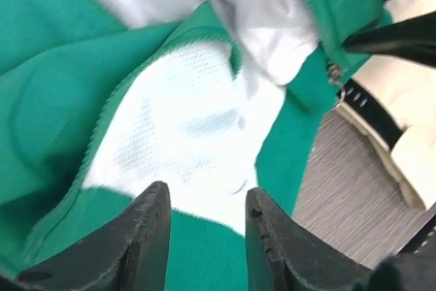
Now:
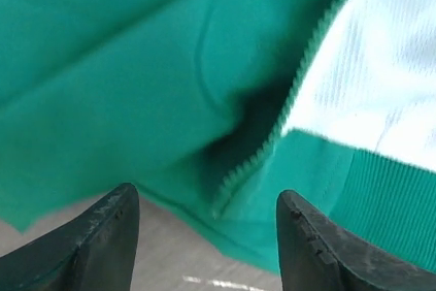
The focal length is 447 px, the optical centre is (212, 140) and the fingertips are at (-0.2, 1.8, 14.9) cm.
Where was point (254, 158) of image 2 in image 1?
[58, 206]
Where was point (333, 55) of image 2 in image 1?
[129, 126]
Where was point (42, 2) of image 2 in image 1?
out of view
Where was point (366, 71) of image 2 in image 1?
[157, 140]
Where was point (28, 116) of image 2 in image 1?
out of view
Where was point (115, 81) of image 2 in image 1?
out of view
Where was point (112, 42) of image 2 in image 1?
out of view
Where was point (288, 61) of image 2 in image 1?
[88, 129]
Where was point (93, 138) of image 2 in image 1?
out of view
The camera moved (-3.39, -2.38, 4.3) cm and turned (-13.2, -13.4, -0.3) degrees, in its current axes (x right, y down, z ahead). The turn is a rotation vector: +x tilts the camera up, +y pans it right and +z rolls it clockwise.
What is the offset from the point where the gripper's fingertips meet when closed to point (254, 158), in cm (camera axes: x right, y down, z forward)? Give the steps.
Same point in image 1: (58, 206)
Lens distortion: small
Without the rotation = (58, 206) rotated by (13.2, 13.4, 0.3) degrees = (169, 101)
Disparity in x = 169 - 254 = -85 px
Pixels from centre = 169 - 212 = -43 px
Depth = (focal length · move right - pixels from centre · move ahead) / disparity = (447 · (-3.39) - (-43) · 4.3) / (-85) = (-1515.33 - (-184.9)) / (-85) = -1330.43 / (-85) = 15.7 cm
Right of the camera = (x - centre x) · depth / focal length = (254 - 212) · 15.7 / 447 = 1.5 cm
Down from the camera = (y - centre y) · depth / focal length = (158 - 140) · 15.7 / 447 = 0.6 cm
Offset = (right, down, depth) - fingertips = (1.5, 0.6, 15.7) - (-0.2, 1.8, 14.9) = (1.7, -1.2, 0.8) cm
If I closed now, would that point be between the fingertips? maybe
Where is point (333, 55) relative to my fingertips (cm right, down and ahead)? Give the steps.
Same point in image 1: (129, 126)
Lens distortion: small
Without the rotation = (129, 126) rotated by (13.2, 13.4, 0.3) degrees = (234, 21)
Disparity in x = 234 - 333 = -99 px
Pixels from centre = 234 - 212 = 22 px
Depth = (focal length · move right - pixels from centre · move ahead) / disparity = (447 · (-3.39) - 22 · 4.3) / (-99) = (-1515.33 - 94.6) / (-99) = -1609.93 / (-99) = 16.3 cm
Right of the camera = (x - centre x) · depth / focal length = (333 - 212) · 16.3 / 447 = 4.4 cm
Down from the camera = (y - centre y) · depth / focal length = (55 - 140) · 16.3 / 447 = -3.1 cm
Offset = (right, down, depth) - fingertips = (4.4, -3.1, 16.3) - (-0.2, 1.8, 14.9) = (4.6, -4.9, 1.4) cm
If I closed now, would that point be between the fingertips? no
